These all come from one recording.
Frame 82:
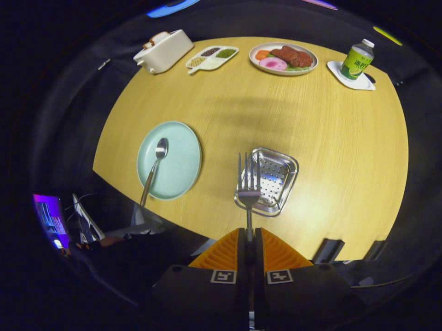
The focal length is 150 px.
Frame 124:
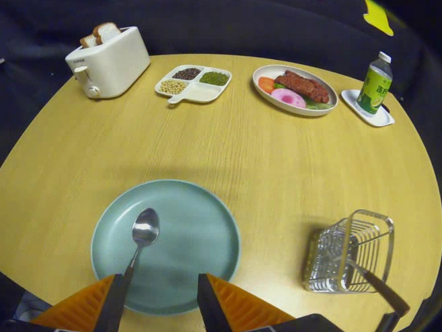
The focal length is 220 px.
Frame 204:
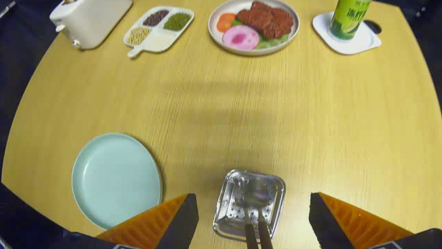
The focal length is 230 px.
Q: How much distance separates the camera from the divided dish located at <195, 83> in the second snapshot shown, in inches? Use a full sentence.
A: From the lens, the divided dish located at <195, 83> in the second snapshot shown is about 19.5 in away.
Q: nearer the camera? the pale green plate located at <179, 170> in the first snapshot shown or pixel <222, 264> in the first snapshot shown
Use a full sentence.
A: Between pixel <222, 264> in the first snapshot shown and the pale green plate located at <179, 170> in the first snapshot shown, the nearer to the camera turns out to be pixel <222, 264> in the first snapshot shown.
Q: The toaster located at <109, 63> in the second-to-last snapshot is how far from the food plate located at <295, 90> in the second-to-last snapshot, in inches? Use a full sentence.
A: The vector from the food plate located at <295, 90> in the second-to-last snapshot to the toaster located at <109, 63> in the second-to-last snapshot has a length of 16.8 in.
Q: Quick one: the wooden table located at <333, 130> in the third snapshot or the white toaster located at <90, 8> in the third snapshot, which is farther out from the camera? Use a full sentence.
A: Of the white toaster located at <90, 8> in the third snapshot and the wooden table located at <333, 130> in the third snapshot, the more distant from the viewpoint is the white toaster.
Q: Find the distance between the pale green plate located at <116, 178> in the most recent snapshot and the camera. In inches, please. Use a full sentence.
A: As far as I can tell, the pale green plate located at <116, 178> in the most recent snapshot is 15.4 in from the camera.
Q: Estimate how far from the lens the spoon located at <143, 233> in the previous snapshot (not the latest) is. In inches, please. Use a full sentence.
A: The camera sees the spoon located at <143, 233> in the previous snapshot (not the latest) at a depth of 11.2 in.
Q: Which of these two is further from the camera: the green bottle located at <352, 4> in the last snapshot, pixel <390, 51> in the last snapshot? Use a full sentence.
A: When the green bottle located at <352, 4> in the last snapshot and pixel <390, 51> in the last snapshot are compared by camera distance, the farther is pixel <390, 51> in the last snapshot.
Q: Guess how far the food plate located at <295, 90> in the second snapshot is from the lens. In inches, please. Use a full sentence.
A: The food plate located at <295, 90> in the second snapshot lies at roughly 18.3 in from the camera.
